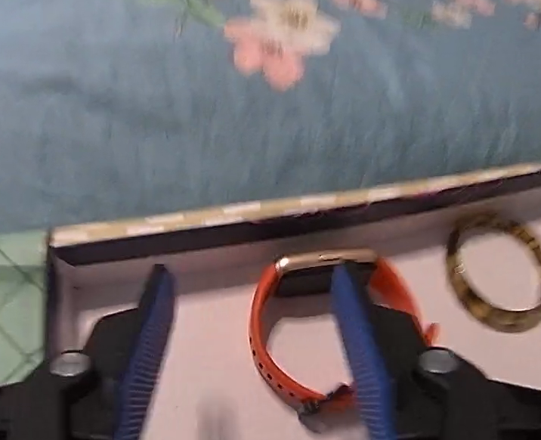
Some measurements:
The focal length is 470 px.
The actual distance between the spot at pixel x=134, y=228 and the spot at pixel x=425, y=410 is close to 13 cm.
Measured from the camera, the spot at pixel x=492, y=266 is 21 cm away.
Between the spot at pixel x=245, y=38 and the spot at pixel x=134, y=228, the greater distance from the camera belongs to the spot at pixel x=245, y=38.
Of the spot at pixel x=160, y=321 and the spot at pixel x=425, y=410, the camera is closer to the spot at pixel x=425, y=410.
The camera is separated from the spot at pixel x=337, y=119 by 37 cm.
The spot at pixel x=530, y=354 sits 18 cm from the camera.
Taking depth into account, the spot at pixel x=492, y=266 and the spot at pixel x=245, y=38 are 28 cm apart.
